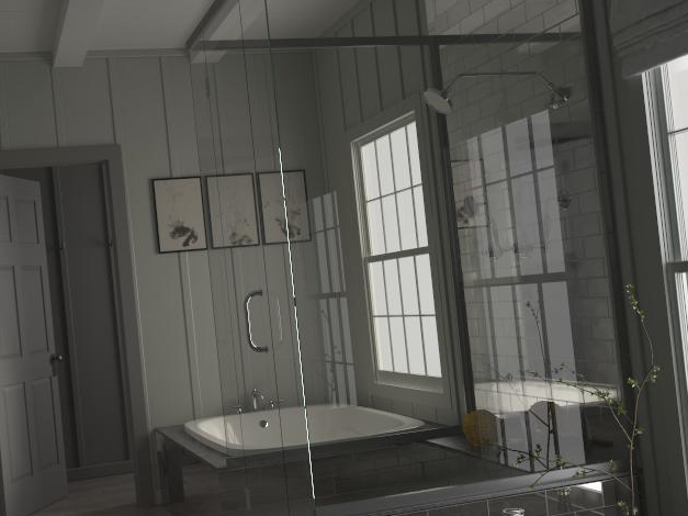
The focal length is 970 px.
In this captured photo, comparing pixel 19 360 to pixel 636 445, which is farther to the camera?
pixel 19 360

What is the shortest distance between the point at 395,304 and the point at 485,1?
43.9 inches

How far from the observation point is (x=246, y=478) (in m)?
3.95

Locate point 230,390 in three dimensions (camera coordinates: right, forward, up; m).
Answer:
(-0.48, 4.08, -0.56)

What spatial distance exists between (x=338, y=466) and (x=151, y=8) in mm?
2997

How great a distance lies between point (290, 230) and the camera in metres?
3.15

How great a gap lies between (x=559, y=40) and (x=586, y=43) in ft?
0.33

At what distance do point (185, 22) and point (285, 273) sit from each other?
2.74m

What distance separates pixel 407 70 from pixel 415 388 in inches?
42.2

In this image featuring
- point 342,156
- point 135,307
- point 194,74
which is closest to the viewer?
point 342,156

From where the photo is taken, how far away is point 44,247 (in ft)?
20.8

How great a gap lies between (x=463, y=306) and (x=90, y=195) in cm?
437

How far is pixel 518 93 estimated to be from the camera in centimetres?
348

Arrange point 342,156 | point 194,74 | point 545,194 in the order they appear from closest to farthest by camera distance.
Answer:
point 342,156
point 545,194
point 194,74

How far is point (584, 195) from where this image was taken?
3543 mm

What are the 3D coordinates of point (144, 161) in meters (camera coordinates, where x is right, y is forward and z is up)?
(-1.22, 5.88, 0.59)

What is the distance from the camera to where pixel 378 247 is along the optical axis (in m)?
3.25

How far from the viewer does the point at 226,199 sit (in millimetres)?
3874

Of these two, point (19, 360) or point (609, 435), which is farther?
point (19, 360)

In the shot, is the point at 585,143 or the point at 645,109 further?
the point at 585,143

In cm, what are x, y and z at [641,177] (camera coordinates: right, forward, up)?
(99, 336, 27)

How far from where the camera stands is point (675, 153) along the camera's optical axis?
3290mm

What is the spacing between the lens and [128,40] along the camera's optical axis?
18.6 feet
